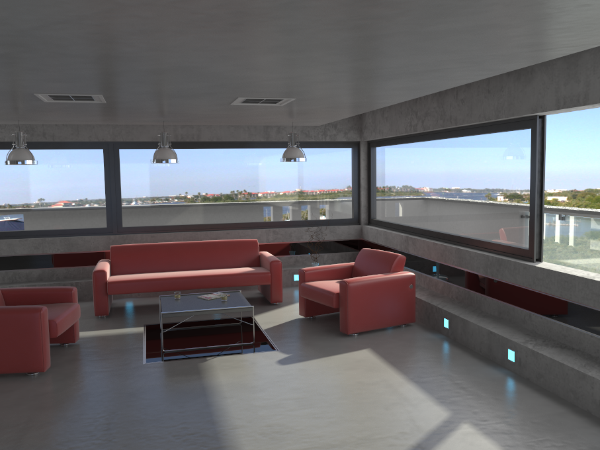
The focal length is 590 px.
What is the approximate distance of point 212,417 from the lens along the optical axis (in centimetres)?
464

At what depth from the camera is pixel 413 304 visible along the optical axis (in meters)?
7.24

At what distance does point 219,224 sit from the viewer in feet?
32.6

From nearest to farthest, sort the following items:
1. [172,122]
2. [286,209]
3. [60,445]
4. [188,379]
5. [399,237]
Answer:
[60,445] < [188,379] < [172,122] < [399,237] < [286,209]

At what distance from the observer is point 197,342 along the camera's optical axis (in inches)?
265

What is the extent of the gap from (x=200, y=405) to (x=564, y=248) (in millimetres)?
6449

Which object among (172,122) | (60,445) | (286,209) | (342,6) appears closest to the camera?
(342,6)

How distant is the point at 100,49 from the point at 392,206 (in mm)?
6817

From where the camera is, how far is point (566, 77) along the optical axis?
5272 millimetres

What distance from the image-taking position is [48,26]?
112 inches

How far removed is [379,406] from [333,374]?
86 cm

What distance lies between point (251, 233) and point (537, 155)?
5292mm

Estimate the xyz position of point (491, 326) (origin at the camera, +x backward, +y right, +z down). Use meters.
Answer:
(-6.07, 1.99, 1.06)

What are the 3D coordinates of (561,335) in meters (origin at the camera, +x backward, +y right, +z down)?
(-5.45, 2.45, 1.04)

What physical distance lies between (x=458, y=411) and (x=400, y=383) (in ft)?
2.41

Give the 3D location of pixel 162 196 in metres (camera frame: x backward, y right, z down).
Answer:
(-9.73, -2.27, -0.46)

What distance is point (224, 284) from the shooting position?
27.0 ft

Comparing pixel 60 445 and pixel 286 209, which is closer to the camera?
pixel 60 445

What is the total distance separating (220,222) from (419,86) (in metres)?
5.64

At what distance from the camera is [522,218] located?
20.6 feet

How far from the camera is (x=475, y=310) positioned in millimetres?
6763

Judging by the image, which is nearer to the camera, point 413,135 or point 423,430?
point 423,430
